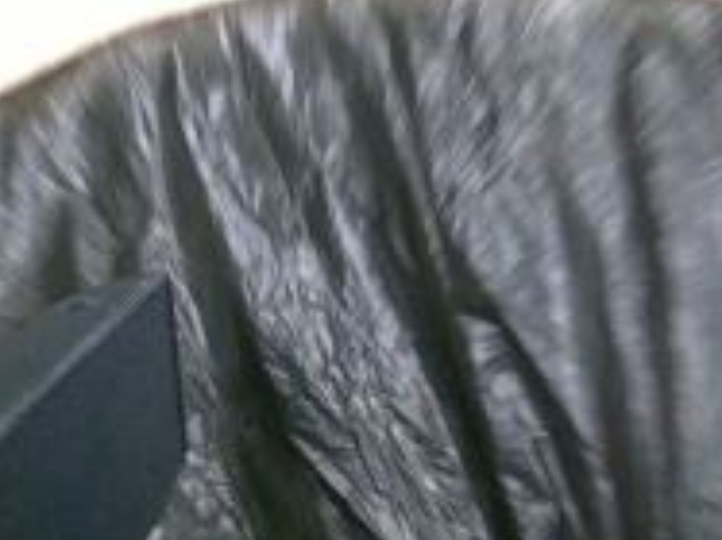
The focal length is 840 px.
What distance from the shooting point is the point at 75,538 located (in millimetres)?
77

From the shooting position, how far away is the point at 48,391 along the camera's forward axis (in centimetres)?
7.1

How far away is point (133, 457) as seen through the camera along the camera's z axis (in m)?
0.09

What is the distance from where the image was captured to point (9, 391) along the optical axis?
0.07m
